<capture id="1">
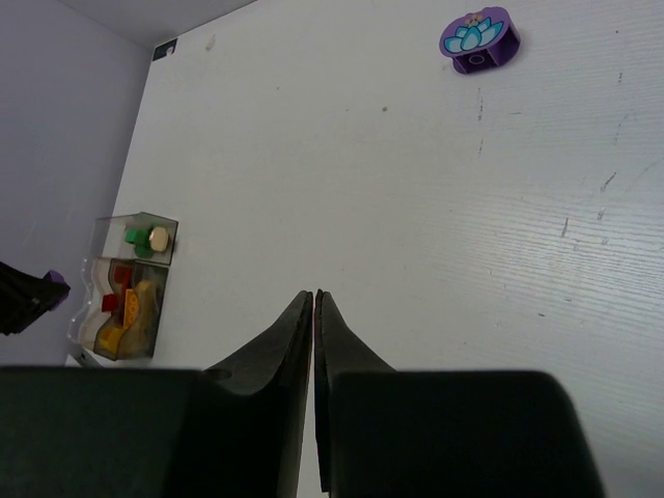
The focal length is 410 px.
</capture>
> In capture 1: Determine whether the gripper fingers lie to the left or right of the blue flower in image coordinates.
Left
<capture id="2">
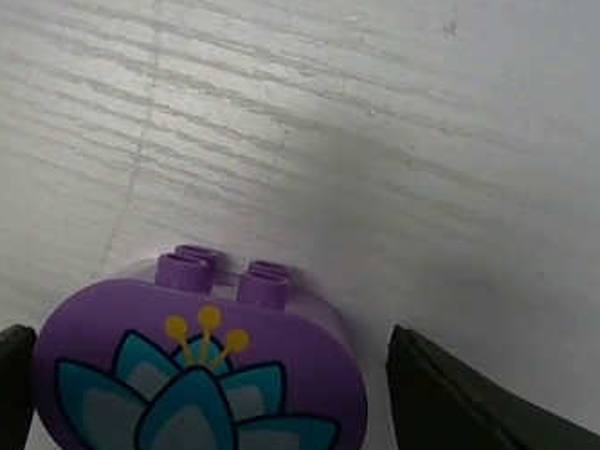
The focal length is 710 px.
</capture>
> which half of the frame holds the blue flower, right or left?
Left
